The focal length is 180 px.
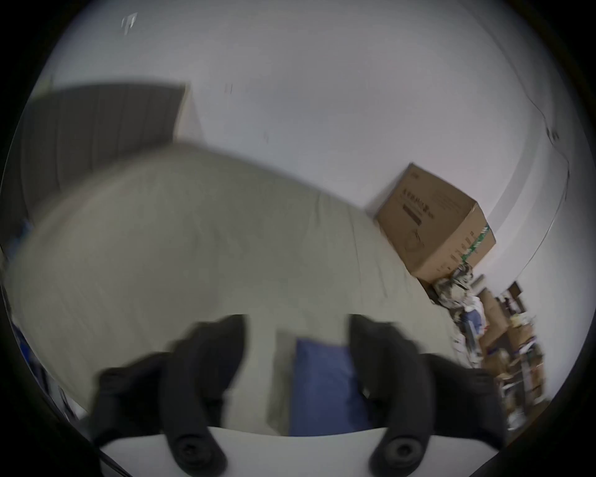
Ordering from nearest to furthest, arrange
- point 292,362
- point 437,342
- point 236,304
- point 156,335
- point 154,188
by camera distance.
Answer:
point 156,335
point 292,362
point 236,304
point 154,188
point 437,342

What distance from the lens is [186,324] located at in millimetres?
212

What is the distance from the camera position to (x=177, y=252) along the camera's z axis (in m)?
0.292

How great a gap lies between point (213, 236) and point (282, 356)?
0.952 feet

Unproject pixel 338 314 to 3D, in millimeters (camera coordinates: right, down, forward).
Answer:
(91, 173, 373)

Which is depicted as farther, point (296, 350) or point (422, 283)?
point (422, 283)

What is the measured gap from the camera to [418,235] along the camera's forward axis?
31.62 inches

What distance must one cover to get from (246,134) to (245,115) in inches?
4.45

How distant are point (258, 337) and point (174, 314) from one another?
14.1 centimetres

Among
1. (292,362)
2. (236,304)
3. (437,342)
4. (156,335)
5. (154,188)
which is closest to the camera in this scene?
(156,335)

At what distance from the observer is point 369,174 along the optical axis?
41.32 inches

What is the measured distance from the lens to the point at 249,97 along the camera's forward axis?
0.752 m

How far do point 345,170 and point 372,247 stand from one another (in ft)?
1.832

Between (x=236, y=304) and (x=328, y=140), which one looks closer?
(x=236, y=304)

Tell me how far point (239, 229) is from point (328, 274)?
0.263 m

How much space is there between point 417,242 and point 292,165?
2.766ft

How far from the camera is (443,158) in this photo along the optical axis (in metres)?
0.918

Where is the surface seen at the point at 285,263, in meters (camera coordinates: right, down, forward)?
(-0.031, 0.058, 0.419)

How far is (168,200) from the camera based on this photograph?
1.239ft

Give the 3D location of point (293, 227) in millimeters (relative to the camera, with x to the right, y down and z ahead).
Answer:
(-17, -36, 553)

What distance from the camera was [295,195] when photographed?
0.766 m

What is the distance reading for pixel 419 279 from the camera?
30.91 inches

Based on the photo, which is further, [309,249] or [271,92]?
[271,92]
